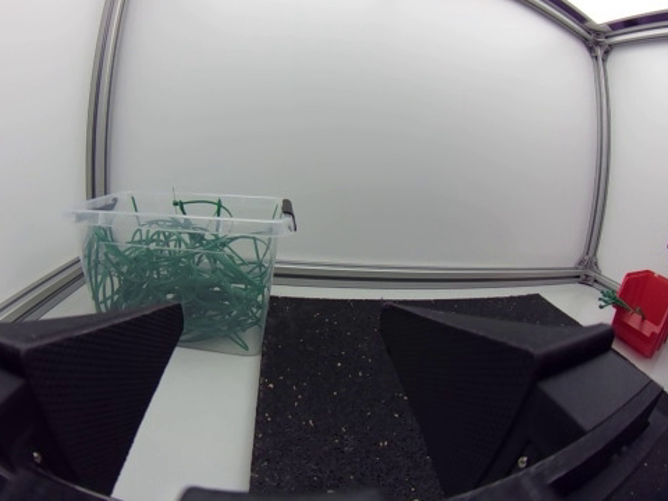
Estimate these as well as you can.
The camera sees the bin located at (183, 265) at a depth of 31.2 cm.
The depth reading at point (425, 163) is 63.1 cm.
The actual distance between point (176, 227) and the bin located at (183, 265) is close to 4.7 cm.
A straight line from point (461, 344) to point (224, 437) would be 25.1 cm long.
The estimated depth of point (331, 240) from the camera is 64.6 cm.
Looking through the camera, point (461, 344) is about 7.6 cm away.
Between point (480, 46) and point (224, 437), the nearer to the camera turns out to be point (224, 437).
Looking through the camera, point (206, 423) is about 24.8 cm away.
